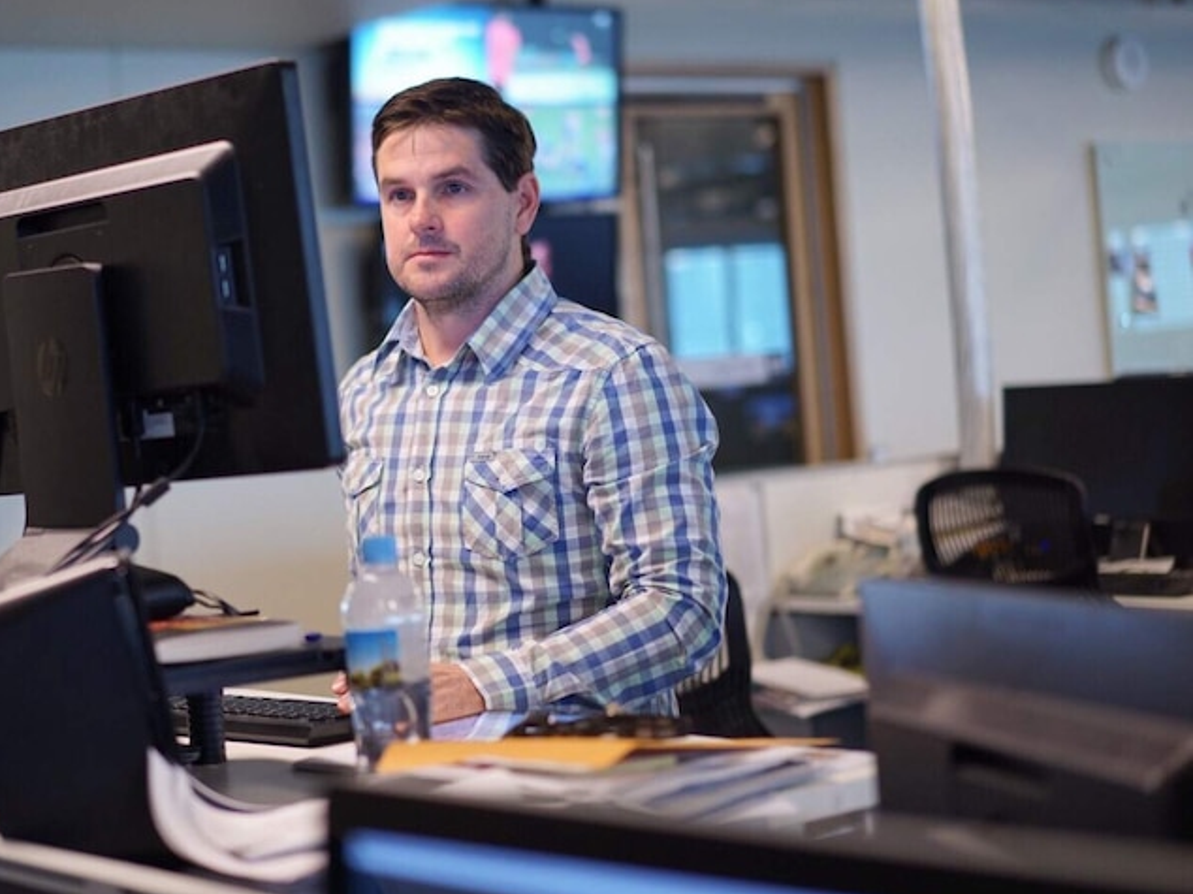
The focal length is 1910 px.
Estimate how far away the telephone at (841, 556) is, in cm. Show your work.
Edge pixels: (788, 569), (916, 571)
Actual size across the view ≈ 35.2 cm
Size in the image = √((916 − 788)² + (571 − 569)²) = 128 px
Depth = focal length × actual size ÷ size in the image = 1910 × 35.2 ÷ 128 = 525.2 cm
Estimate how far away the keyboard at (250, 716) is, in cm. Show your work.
Edge pixels: (171, 713), (351, 726)
Actual size across the view ≈ 18.8 cm
Size in the image = √((351 − 171)² + (726 − 713)²) = 180 px
Depth = focal length × actual size ÷ size in the image = 1910 × 18.8 ÷ 180 = 199.5 cm
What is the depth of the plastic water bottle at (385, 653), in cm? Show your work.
Edge pixels: (363, 539), (378, 762)
Actual size across the view ≈ 18.4 cm
Size in the image = √((378 − 363)² + (762 − 539)²) = 224 px
Depth = focal length × actual size ÷ size in the image = 1910 × 18.4 ÷ 224 = 156.9 cm
